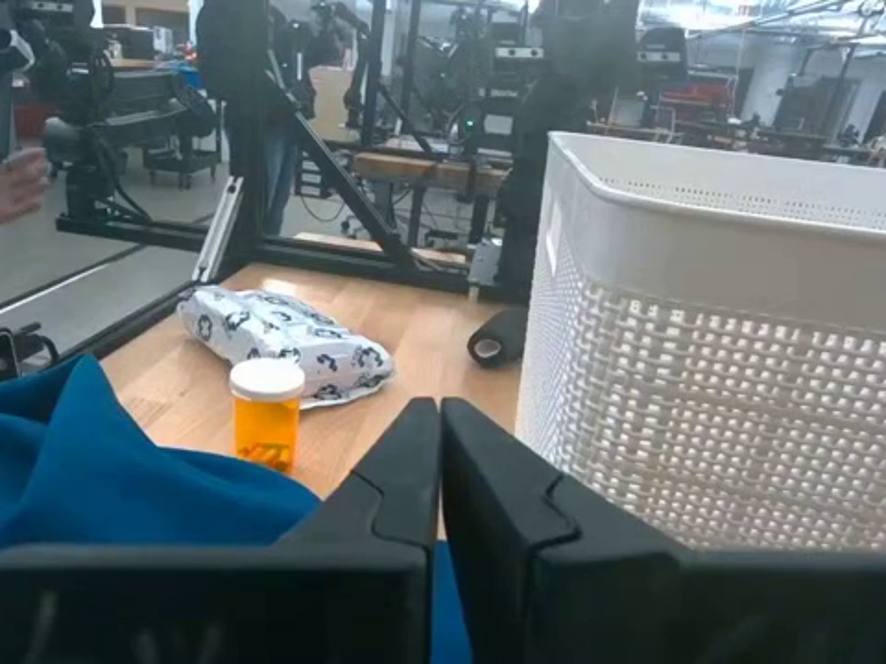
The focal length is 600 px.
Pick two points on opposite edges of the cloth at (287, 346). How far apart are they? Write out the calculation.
Actual span ≈ 18.4 cm
Edge pixels: (188, 291), (371, 392)
Apparent span = √((371 - 188)² + (392 - 291)²) = 209 px
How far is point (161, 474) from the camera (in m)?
0.180
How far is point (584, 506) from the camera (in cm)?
6.6
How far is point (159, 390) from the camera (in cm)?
46.0
